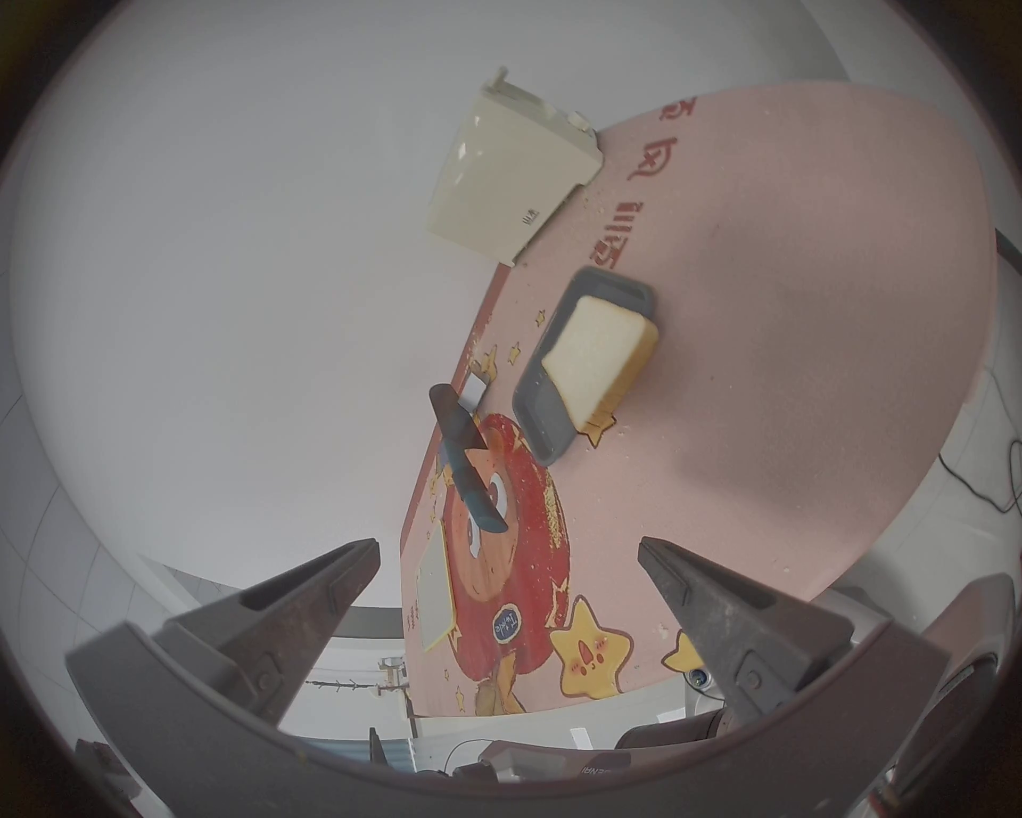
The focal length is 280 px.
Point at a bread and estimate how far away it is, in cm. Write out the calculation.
Pixel: (604, 345)
Edges: (566, 408), (625, 308)
Size in the image = √((625 − 566)² + (408 − 308)²) = 116 px
Actual size ≈ 7.4 cm
Depth = focal length × actual size ÷ size in the image = 280 × 7.4 ÷ 116 = 17.9 cm
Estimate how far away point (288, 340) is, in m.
0.478
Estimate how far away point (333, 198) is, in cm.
36.5
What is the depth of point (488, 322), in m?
0.474
